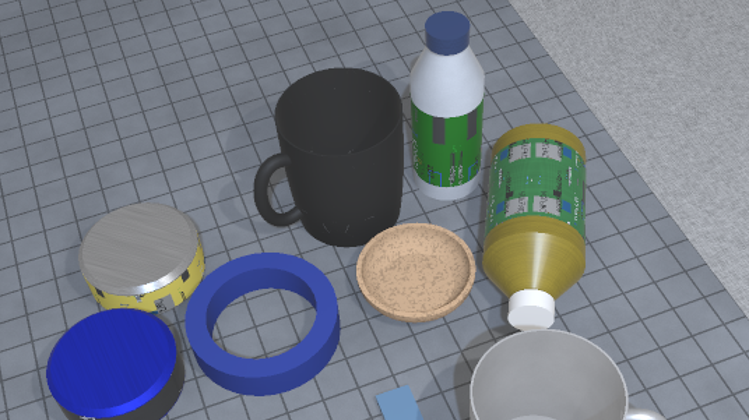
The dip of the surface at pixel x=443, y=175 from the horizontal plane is 90 deg.
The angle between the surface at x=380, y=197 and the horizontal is 87 deg.
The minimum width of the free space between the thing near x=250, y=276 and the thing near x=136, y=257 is 12 millimetres.
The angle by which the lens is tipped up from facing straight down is 41 deg.
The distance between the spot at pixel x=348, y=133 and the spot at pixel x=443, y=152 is 81 millimetres.
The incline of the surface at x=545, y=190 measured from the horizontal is 7 deg.
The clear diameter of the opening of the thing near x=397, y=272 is 76 millimetres.
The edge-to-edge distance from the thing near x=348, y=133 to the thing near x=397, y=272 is 9 millimetres.
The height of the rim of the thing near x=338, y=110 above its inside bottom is 97 millimetres.
